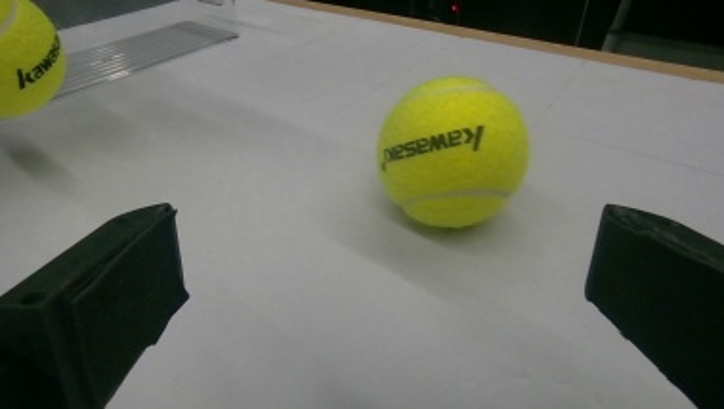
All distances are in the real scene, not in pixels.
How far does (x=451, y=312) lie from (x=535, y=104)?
204 mm

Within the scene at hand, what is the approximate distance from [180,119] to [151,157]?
4.9cm

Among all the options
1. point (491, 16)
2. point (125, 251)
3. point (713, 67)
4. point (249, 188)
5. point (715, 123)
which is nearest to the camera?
point (125, 251)

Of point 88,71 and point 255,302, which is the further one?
point 88,71

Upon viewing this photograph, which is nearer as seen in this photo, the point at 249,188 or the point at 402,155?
the point at 402,155

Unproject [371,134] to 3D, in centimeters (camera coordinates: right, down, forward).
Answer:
(0.6, -4.5, 26.9)

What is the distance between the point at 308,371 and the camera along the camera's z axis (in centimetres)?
14.0

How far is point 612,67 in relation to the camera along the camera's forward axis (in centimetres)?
35.5

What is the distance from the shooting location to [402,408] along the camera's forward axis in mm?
131

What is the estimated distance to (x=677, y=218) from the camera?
0.205 meters

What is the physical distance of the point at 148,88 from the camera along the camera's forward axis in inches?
12.92

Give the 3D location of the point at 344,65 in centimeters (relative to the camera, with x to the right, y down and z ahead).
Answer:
(-1.5, -12.2, 36.5)

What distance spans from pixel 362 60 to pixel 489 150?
0.248m

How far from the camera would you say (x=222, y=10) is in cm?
40.3

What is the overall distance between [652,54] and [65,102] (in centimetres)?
154.9

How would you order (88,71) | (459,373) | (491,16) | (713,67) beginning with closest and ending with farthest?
(459,373)
(88,71)
(713,67)
(491,16)

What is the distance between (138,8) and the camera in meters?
0.336

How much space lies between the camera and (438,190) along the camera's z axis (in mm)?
165

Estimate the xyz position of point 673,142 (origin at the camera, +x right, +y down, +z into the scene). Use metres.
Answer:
(0.192, -0.038, 0.261)

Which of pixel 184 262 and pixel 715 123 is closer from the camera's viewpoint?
pixel 184 262

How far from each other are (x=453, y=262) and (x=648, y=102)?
0.231 metres

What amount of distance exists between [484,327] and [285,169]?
138 millimetres

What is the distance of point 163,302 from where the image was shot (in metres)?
0.080
